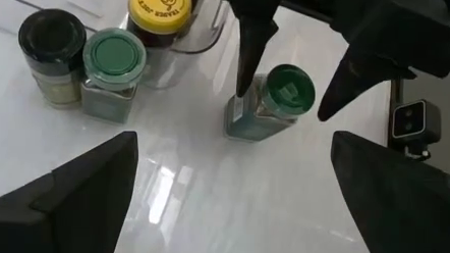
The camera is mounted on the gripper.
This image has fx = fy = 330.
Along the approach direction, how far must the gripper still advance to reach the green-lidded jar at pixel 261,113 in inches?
6.2 inches
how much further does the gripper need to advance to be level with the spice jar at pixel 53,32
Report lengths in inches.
5.2 inches
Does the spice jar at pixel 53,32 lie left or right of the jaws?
left
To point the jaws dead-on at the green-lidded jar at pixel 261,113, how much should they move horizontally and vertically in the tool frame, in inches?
right by 1.4 inches, then down by 2.4 inches
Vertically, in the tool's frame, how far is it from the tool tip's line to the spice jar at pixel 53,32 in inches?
up by 0.5 inches
